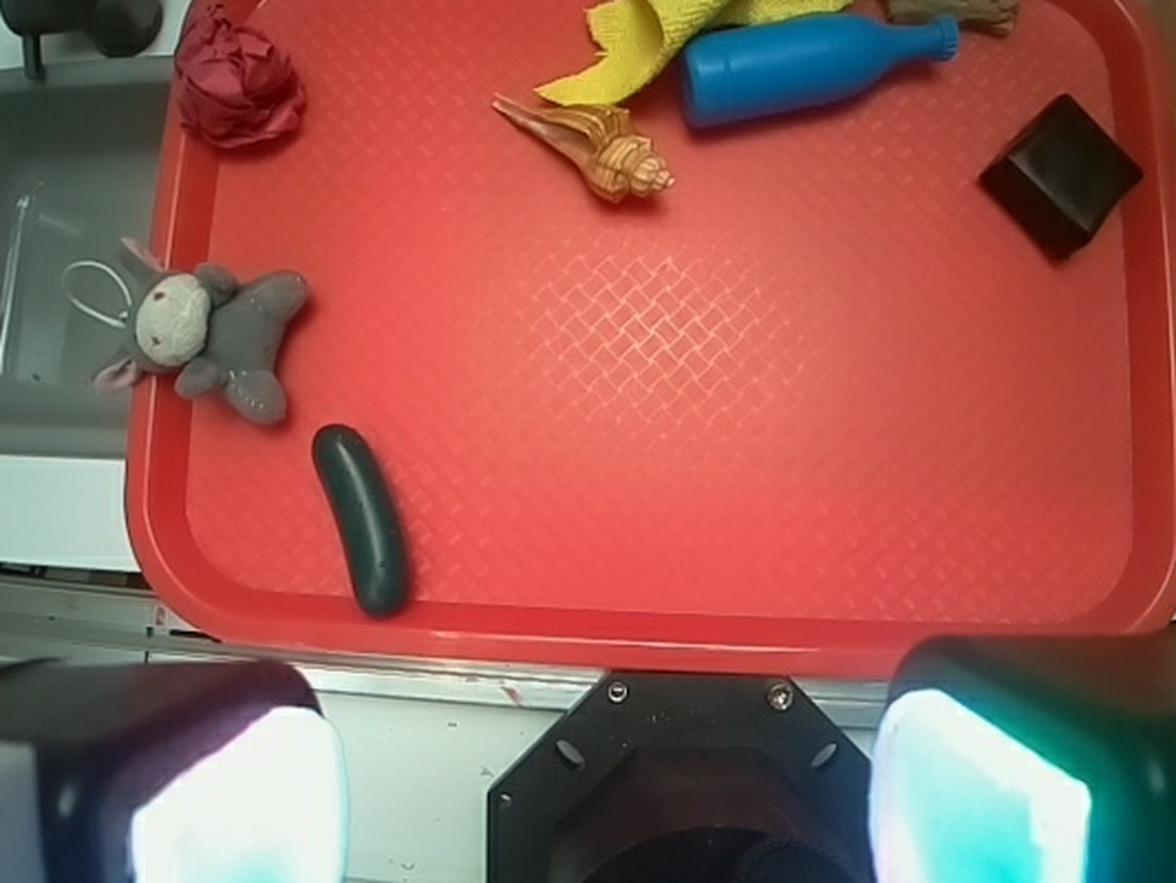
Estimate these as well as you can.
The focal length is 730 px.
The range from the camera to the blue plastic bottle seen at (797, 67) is 275 mm.
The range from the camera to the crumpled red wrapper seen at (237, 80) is 285 mm.
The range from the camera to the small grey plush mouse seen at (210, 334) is 290 mm.
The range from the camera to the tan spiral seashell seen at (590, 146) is 285 mm.
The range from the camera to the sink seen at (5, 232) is 328 mm.
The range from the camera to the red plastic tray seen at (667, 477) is 287 mm.
